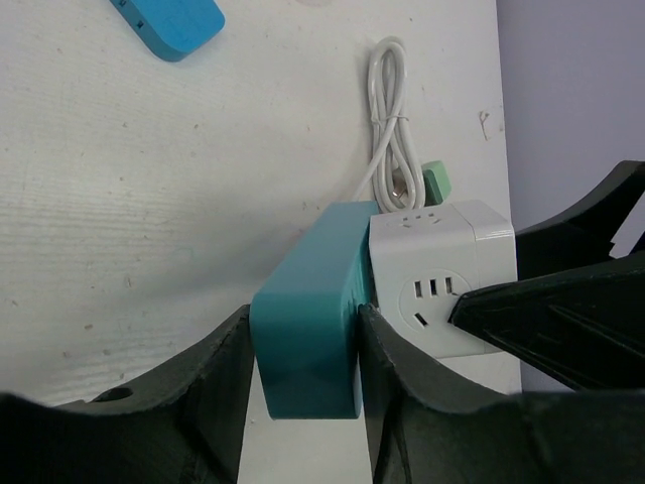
the teal plastic power strip seen at (303, 312) z distance from camera: 12.2 centimeters
